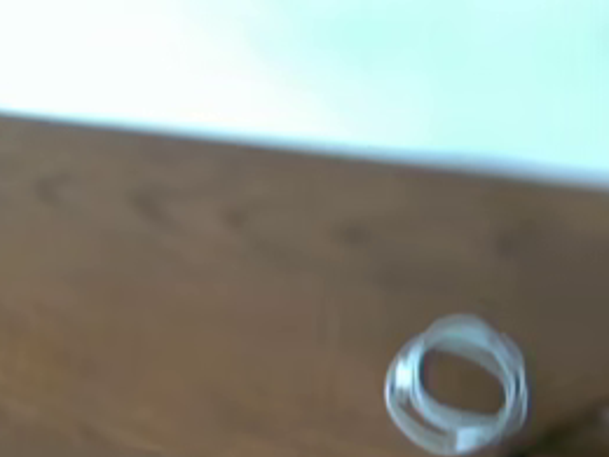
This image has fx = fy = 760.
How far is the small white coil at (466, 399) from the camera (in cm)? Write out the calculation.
Actual span ≈ 9.8 cm
Edges: (421, 335), (495, 441)
Span in the image = √((495 - 421)² + (441 - 335)²) = 129 px
Distance = focal length · actual span / span in the image = 760 · 9.8 / 129 = 57.7 cm
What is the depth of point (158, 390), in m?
0.60
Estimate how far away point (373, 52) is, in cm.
65.1
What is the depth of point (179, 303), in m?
0.66
